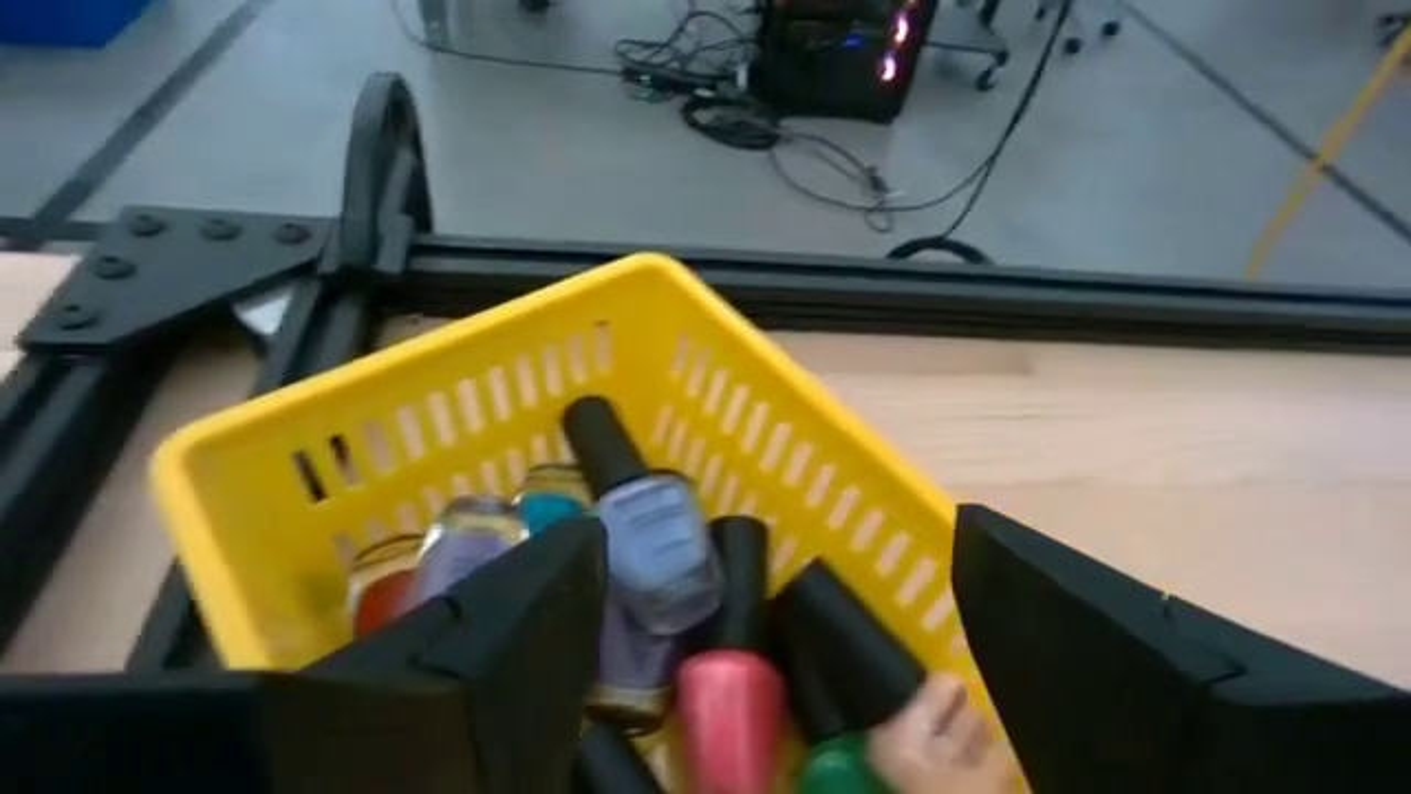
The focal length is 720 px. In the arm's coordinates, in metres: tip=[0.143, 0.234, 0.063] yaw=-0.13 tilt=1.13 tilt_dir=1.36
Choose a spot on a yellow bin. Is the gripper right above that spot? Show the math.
Yellow bin: at (442, 420)
Where the gripper would land: (723, 658)
Gap right in the image ≈ -0.064 m
Gap up in the image ≈ 0.044 m
Image right, in the arm's axes = (cos(yaw), sin(yaw)) = (cos(-0.13), sin(-0.13)) = (0.992, -0.130)
Image up, in the arm's axes = (-sin(yaw), cos(yaw)) = (0.130, 0.992)
Move = gap right × image right + gap up × image up = -0.064 × (0.992, -0.130) + 0.044 × (0.130, 0.992) = (-0.058, 0.052) m
Target = tip + move = (0.143, 0.234) + (-0.058, 0.052) = (0.085, 0.286) m
Length of the move = √((-0.058)² + 0.052²) = 0.078 m
Lined up (within 0.02 m)? 0.078 ≥ 0.02, so no
